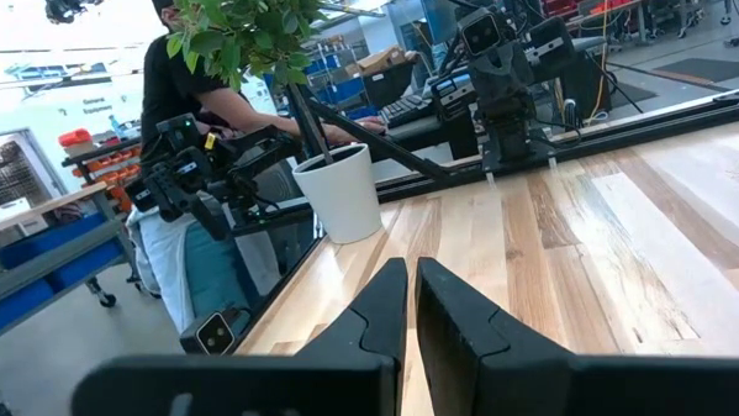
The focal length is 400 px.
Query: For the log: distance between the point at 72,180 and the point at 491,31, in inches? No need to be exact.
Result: 170 in
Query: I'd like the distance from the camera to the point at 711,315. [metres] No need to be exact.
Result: 0.30 m
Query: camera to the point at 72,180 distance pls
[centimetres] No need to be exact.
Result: 372 cm
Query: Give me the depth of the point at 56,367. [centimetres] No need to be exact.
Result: 254 cm
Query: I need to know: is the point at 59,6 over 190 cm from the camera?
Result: yes
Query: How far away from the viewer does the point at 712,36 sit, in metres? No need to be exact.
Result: 4.63 m
